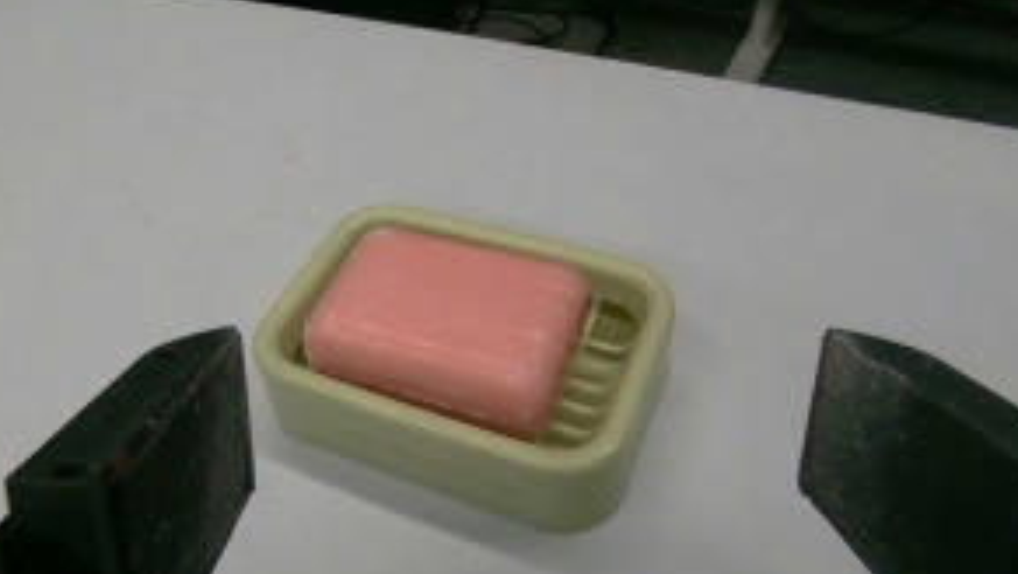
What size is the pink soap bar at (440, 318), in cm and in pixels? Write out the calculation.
Physical size ≈ 7.4 cm
Edge pixels: (334, 284), (567, 359)
Size in pixels = √((567 − 334)² + (359 − 284)²) = 245 px
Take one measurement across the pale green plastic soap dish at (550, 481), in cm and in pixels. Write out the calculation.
Physical size ≈ 9.1 cm
Edge pixels: (419, 480), (503, 227)
Size in pixels = √((503 − 419)² + (480 − 227)²) = 267 px
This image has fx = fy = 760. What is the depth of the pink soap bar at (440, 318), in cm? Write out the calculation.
Distance from the camera = focal length × physical size ÷ size in pixels = 760 × 7.4 ÷ 245 = 23.0 cm
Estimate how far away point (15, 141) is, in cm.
38.3
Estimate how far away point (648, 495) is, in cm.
23.1
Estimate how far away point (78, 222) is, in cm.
33.8
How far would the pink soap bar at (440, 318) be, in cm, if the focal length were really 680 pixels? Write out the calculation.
Distance from the camera = focal length × physical size ÷ size in pixels = 680 × 7.4 ÷ 245 = 20.5 cm
